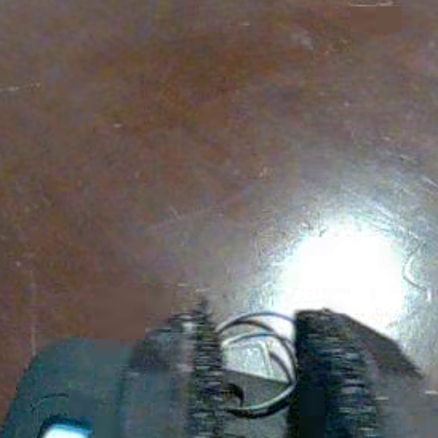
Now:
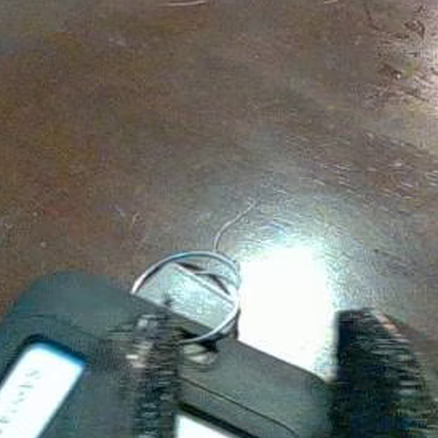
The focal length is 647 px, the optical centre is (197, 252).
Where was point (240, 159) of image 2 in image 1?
[431, 180]
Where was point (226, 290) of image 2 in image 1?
moved
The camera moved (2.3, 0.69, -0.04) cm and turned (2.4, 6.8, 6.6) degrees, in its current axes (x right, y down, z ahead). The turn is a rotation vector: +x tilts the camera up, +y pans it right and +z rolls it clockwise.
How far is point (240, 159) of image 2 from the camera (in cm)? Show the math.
Match in image 1: (431, 180)
Lens distortion: small
Without the rotation = (431, 180) rotated by (-2.4, -6.8, -6.6) degrees = (339, 188)
Shift in x = 339 - 240 = 99 px
Pixels from centre = 339 - 197 = 142 px
Depth = (focal length × move right - pixels from centre × move ahead) / shift = (647 × 2.3 - 142 × (-0.04)) / 99 = (1488.1 - (-5.68)) / 99 = 1493.78 / 99 = 15.1 cm
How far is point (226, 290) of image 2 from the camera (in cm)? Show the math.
Match in image 1: it moved, so can't triangulate
Depth ≈ 12.9 cm
